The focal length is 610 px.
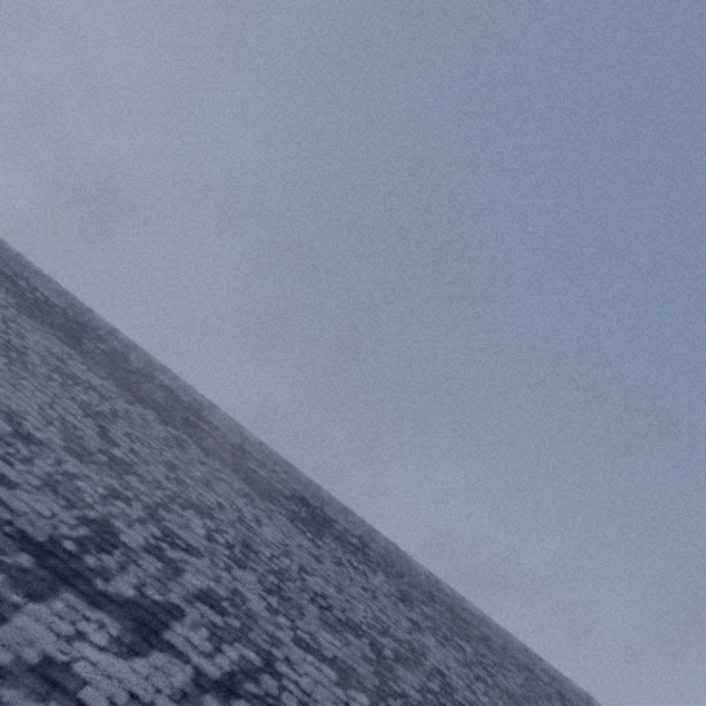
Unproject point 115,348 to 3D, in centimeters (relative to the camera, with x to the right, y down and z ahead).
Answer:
(-392, -5, 1085)

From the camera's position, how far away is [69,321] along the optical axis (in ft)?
35.4

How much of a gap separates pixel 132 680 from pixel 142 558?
62.5 inches

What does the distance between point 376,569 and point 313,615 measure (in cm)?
243

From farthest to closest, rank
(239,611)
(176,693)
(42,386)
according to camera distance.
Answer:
(42,386) > (239,611) > (176,693)

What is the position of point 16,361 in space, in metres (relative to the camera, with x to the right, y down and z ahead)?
(-4.38, 0.14, 8.68)

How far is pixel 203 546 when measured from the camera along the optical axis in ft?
24.2

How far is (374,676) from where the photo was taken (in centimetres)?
709

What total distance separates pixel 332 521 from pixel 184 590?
401cm

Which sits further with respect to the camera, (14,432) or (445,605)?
(445,605)

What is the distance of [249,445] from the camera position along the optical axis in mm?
10631

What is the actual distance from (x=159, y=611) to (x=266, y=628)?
1.26 m

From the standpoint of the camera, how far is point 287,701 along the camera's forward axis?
5880mm

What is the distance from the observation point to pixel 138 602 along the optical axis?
19.4ft

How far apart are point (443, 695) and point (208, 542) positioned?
3.52 metres

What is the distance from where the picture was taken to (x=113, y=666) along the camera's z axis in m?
5.09

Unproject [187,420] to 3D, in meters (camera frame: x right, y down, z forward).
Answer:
(-2.62, 1.13, 10.36)

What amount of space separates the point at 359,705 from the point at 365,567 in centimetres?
312

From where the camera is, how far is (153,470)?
327 inches

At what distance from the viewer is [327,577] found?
8532 millimetres

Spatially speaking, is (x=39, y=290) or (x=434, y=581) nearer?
(x=434, y=581)

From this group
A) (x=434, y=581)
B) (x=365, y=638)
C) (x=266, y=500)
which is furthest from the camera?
(x=434, y=581)
